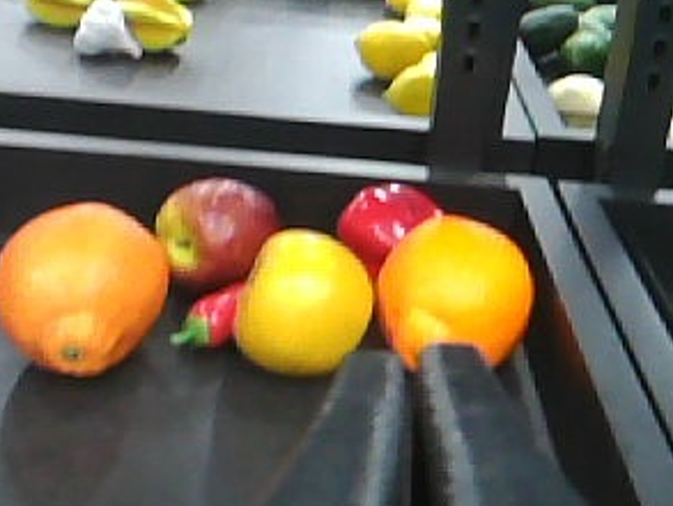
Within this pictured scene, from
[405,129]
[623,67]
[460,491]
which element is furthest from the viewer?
[405,129]

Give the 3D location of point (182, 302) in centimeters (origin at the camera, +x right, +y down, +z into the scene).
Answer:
(-9.8, 3.1, 74.5)

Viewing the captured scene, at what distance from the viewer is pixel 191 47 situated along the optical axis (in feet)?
4.153

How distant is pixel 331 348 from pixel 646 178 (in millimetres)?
305

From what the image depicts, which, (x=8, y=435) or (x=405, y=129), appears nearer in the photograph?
(x=8, y=435)

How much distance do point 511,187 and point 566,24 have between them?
56.3cm

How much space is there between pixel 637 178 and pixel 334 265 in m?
0.285

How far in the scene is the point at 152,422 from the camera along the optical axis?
2.057ft

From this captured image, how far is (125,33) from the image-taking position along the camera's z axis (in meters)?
1.195

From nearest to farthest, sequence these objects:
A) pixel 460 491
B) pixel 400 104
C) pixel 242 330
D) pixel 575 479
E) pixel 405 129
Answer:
pixel 460 491 → pixel 575 479 → pixel 242 330 → pixel 405 129 → pixel 400 104

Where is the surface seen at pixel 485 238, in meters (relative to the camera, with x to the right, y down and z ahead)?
(0.089, -0.009, 0.676)

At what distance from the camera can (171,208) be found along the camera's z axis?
732 millimetres

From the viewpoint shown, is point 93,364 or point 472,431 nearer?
point 472,431

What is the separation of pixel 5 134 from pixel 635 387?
1.529 feet

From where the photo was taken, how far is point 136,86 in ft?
3.689

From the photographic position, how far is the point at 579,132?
2.976 ft

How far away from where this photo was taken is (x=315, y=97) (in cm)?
114.8

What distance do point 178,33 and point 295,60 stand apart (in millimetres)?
131

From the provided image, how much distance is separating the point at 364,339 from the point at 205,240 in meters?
0.117

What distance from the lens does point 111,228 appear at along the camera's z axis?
0.646 meters

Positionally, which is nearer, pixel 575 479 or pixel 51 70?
pixel 575 479

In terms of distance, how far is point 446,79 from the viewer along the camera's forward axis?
2.596 ft

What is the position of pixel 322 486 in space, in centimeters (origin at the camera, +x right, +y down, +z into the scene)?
(-0.1, 1.8, 9.1)
